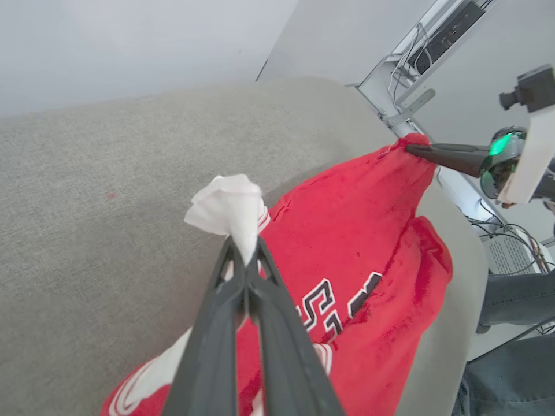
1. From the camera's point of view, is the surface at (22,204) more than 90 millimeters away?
yep
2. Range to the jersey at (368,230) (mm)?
From the lens, the jersey at (368,230) is about 357 millimeters away.
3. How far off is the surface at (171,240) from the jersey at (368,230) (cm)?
The direct distance between the jersey at (368,230) and the surface at (171,240) works out to 23.0 centimeters.
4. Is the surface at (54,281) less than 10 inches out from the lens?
yep
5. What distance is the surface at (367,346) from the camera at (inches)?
From where the picture was taken, the surface at (367,346) is about 10.7 inches away.
